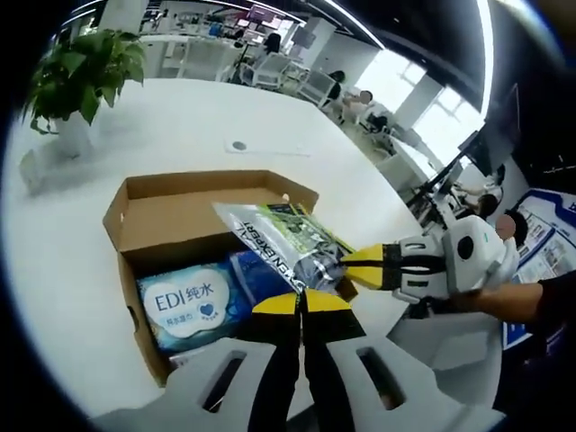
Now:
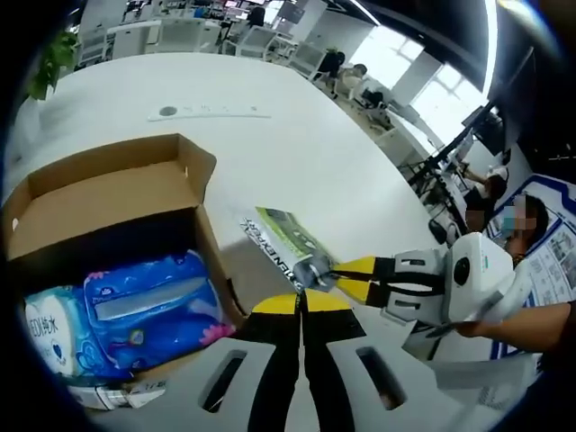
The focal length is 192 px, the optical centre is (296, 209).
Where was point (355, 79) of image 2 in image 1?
[362, 105]
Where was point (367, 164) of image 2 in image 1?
[375, 192]
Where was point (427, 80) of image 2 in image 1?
[428, 103]
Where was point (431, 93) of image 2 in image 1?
[432, 116]
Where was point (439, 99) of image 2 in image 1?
[440, 122]
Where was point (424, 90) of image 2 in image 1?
[425, 113]
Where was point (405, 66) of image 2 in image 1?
[408, 89]
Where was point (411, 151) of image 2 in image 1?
[412, 175]
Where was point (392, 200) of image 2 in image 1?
[393, 219]
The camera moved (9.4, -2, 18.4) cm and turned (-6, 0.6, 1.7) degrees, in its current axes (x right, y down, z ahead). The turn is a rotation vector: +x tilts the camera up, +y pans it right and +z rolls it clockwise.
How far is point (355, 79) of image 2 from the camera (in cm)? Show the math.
Match in image 1: (362, 105)
Lens distortion: too large to triangulate
Estimated depth ≈ 253.4 cm
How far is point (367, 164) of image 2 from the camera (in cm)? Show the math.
Match in image 1: (375, 192)
Lens distortion: small
Without the rotation = (375, 192) rotated by (6, -0.6, -1.7) degrees = (373, 169)
Parallax in x = 373 - 367 = 6 px, too small to triangulate
Estimated depth ≈ 52.4 cm
